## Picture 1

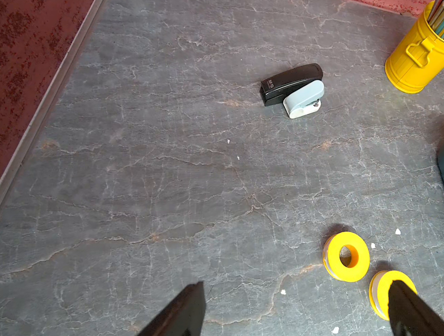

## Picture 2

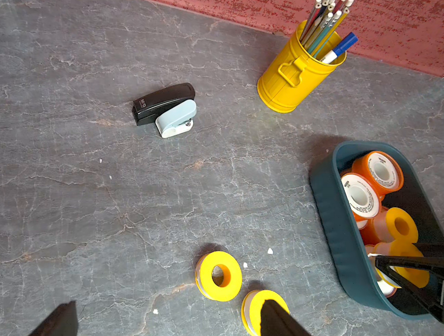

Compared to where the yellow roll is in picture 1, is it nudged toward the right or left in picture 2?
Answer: left
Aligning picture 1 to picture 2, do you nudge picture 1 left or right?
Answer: left
